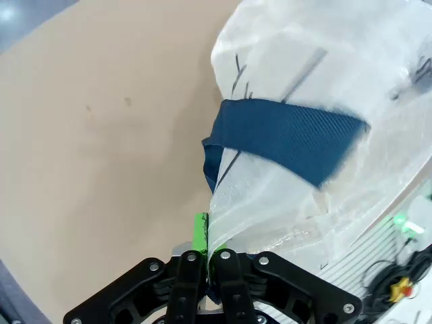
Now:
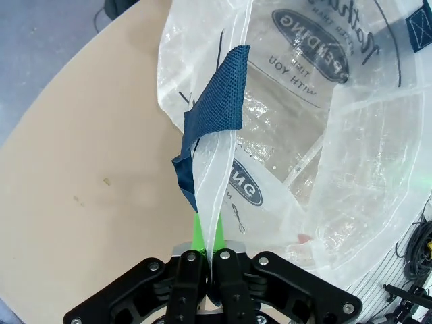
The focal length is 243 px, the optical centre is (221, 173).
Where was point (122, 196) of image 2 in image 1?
[138, 122]
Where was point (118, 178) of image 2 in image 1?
[141, 103]
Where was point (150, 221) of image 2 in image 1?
[155, 158]
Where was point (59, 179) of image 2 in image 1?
[79, 84]
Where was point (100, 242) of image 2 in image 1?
[96, 162]
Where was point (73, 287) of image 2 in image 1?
[48, 200]
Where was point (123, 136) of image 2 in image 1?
[163, 65]
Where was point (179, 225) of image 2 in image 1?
[183, 172]
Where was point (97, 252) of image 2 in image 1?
[89, 170]
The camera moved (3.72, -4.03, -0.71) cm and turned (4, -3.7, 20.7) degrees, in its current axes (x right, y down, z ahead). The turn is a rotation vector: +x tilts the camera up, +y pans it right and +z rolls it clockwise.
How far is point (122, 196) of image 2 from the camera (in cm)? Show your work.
Match in image 1: (138, 122)
Lens distortion: too large to triangulate
Estimated depth ≈ 34.1 cm
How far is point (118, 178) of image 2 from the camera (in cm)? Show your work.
Match in image 1: (141, 103)
Lens distortion: too large to triangulate
Estimated depth ≈ 33.9 cm
